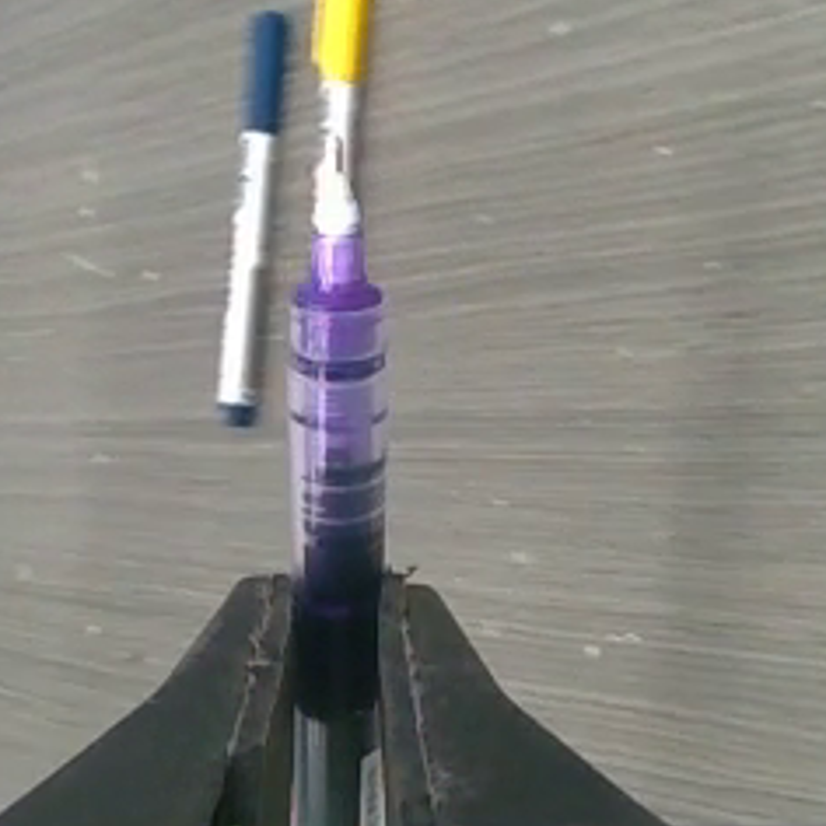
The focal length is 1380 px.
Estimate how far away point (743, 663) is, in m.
0.327
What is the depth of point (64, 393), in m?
0.555
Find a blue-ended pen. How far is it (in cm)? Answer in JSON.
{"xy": [271, 29], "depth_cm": 46.7}
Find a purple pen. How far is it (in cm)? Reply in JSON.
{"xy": [341, 414], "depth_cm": 13.3}
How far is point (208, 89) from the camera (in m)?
0.502
